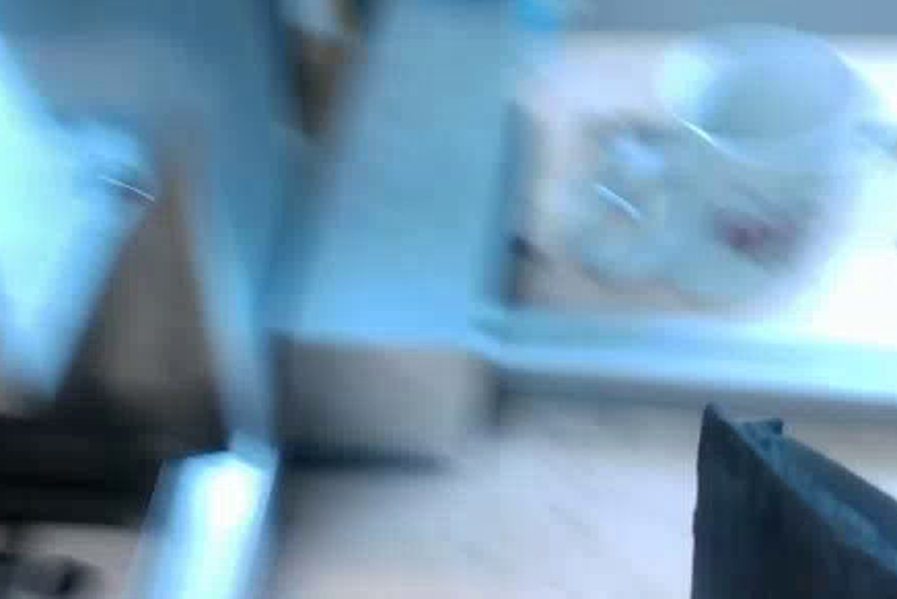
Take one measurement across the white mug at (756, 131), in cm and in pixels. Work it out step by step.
Physical size ≈ 11.7 cm
Opposite edges: (663, 279), (815, 39)
Size in pixels = √((815 − 663)² + (279 − 39)²) = 284 px
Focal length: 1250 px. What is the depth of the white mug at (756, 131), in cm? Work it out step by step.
Depth = focal length × physical size / size in pixels = 1250 × 11.7 / 284 = 51.5 cm
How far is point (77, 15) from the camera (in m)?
0.279
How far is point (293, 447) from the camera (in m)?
0.517
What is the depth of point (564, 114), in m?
0.645
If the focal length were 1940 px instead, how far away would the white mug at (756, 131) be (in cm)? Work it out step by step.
Depth = focal length × physical size / size in pixels = 1940 × 11.7 / 284 = 79.9 cm
